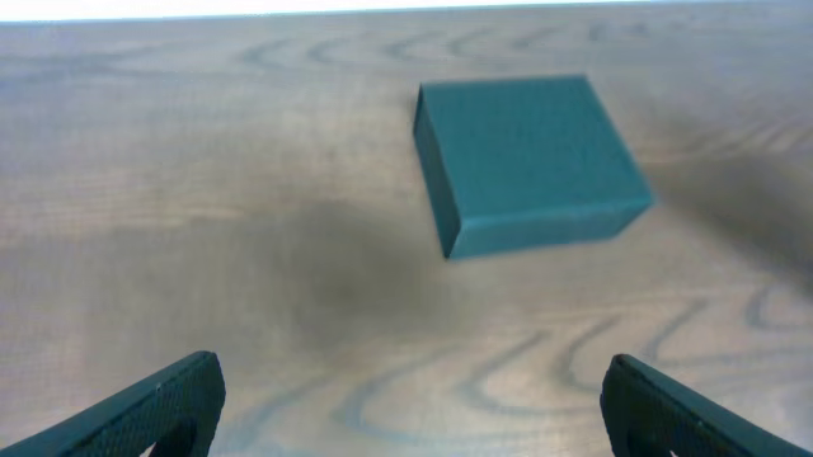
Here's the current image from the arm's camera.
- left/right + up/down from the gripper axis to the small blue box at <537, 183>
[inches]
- Right 4.8 inches, then down 2.5 inches
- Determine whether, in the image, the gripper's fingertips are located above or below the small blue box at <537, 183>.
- Below
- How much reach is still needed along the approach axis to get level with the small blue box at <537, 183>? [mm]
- Approx. 307 millimeters
